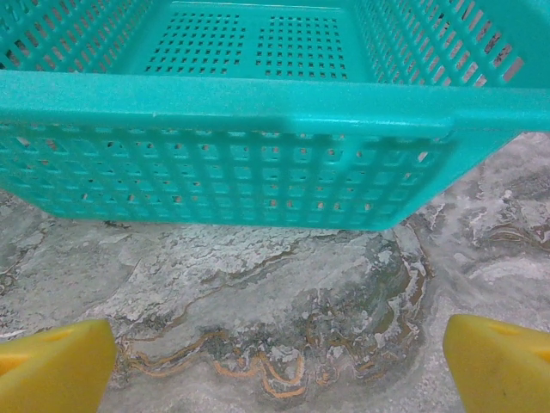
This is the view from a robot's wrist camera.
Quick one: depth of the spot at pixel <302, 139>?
9.8 cm.
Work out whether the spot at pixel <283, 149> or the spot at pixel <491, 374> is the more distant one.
The spot at pixel <283, 149>.
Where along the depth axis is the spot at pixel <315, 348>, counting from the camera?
14.5 cm.
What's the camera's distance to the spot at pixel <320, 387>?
13.6 cm.
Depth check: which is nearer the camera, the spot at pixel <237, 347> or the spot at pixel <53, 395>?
The spot at pixel <53, 395>.
